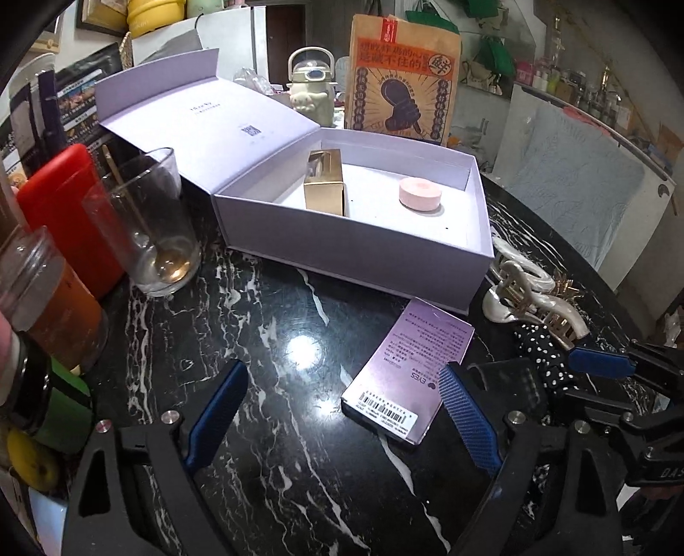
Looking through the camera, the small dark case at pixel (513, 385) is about 11 cm away.
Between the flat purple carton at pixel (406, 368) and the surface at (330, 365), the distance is 5 cm.
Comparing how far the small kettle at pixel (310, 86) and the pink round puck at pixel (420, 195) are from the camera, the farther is the small kettle.
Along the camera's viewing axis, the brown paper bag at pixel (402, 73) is 26 cm out.
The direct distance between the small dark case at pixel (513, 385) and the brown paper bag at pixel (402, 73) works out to 37 cm.
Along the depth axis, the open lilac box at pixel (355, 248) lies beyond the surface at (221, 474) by 7 cm.
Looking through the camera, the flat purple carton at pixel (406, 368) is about 14 cm away.
